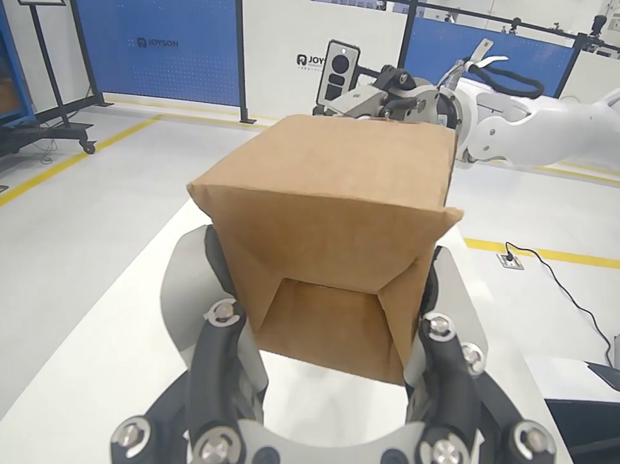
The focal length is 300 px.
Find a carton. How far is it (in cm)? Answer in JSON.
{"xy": [331, 197], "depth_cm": 8.3}
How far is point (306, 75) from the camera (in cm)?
271.8
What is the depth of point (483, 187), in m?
2.464
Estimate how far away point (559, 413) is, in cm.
63.5
